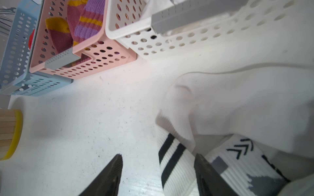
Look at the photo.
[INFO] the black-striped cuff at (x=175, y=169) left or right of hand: right
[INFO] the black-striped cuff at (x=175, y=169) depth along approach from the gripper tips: 2cm
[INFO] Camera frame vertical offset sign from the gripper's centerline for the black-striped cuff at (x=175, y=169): down
